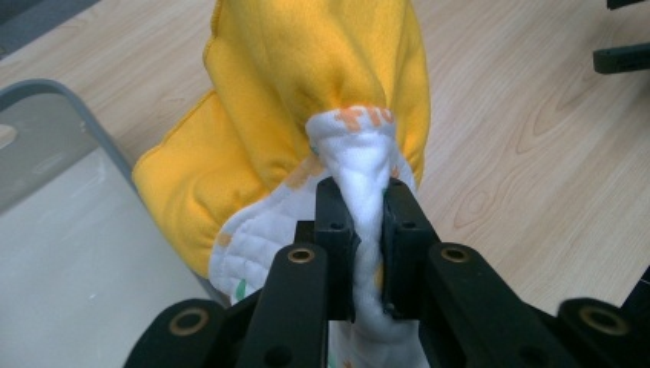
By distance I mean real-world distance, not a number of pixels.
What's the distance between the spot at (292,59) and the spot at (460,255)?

Estimated: 2.5 inches.

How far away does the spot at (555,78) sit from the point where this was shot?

13.3 inches.

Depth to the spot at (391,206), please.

I'd estimate 3.4 inches.

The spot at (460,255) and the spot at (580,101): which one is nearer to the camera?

The spot at (460,255), by the look of it.

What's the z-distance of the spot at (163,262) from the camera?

It's about 11.1 inches away.

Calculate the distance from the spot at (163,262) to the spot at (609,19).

Approximately 20.5 inches.

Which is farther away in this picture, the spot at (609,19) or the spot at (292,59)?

The spot at (609,19), it's more distant.

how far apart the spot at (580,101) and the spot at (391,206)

It's about 13.7 inches.

